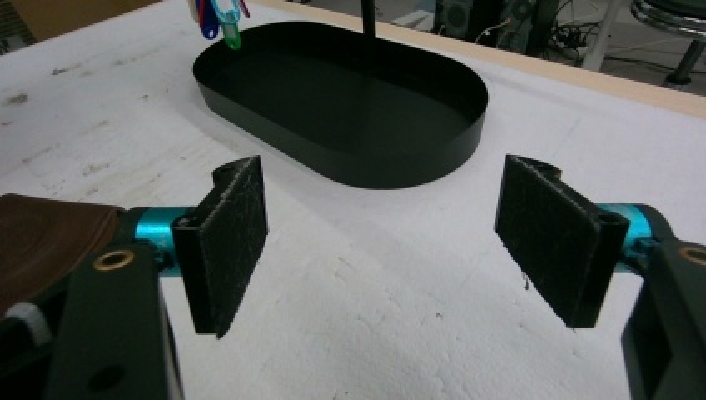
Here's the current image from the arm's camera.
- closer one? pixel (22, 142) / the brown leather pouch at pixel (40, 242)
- The brown leather pouch at pixel (40, 242).
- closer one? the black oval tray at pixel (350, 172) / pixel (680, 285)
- Pixel (680, 285).
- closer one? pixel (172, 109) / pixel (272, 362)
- Pixel (272, 362).
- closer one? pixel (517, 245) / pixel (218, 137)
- Pixel (517, 245).
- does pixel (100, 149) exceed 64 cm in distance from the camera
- No.
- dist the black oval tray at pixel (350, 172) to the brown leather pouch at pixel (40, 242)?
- 18.5 cm.
